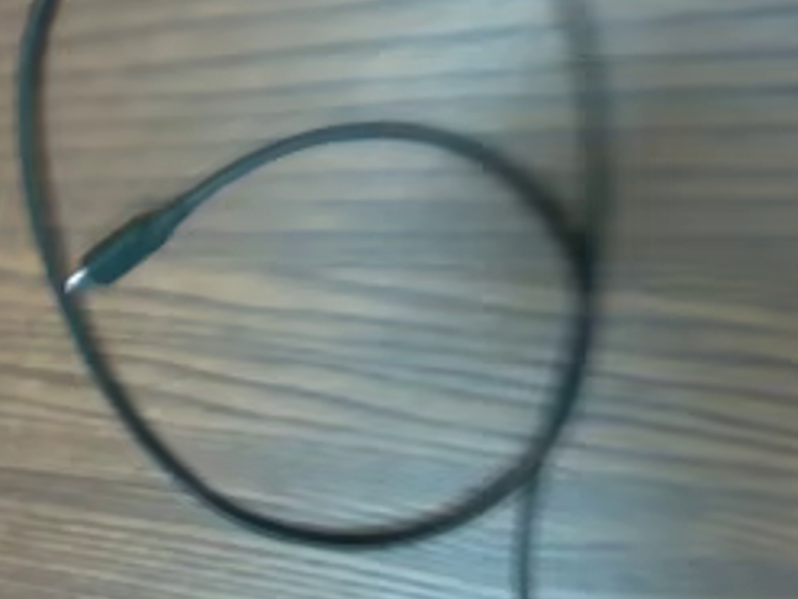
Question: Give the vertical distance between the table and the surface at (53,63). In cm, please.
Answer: 0.0

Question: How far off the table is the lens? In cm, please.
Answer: 27.3

